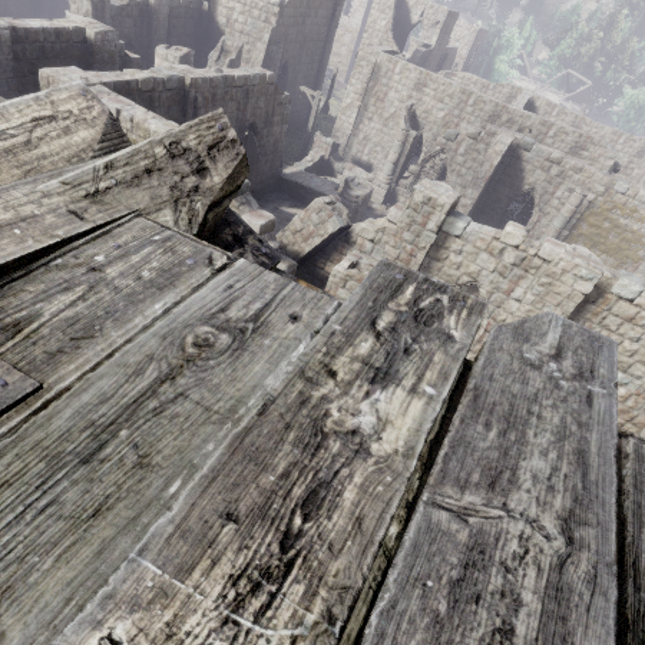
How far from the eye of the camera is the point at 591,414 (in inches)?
71.7

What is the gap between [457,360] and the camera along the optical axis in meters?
1.90

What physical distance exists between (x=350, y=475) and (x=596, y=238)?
29415 millimetres

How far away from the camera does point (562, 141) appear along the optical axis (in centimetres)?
2907

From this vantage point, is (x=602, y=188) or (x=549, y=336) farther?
(x=602, y=188)

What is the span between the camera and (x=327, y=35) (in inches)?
1484

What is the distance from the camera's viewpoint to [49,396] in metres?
1.43

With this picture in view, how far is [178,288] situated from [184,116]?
1779 centimetres

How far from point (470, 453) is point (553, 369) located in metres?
0.74

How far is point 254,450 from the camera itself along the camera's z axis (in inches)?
55.5

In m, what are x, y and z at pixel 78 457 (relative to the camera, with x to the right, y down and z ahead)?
(-0.73, 0.41, 1.28)

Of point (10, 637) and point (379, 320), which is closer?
point (10, 637)

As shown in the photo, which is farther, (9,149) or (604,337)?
(9,149)

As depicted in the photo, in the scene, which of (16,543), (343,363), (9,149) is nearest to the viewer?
(16,543)

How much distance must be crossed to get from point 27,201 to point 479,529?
7.87ft

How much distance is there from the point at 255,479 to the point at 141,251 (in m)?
1.32

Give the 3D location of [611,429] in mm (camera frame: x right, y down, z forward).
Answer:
(1083, 414, 1778)

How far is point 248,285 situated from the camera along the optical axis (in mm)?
2097

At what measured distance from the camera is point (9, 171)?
251cm

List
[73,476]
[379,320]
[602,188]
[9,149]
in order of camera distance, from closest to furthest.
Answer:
1. [73,476]
2. [379,320]
3. [9,149]
4. [602,188]

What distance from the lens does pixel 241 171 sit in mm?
2691

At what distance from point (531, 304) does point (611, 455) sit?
14193 mm

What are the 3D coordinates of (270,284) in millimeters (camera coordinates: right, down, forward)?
(-249, -164, 2135)
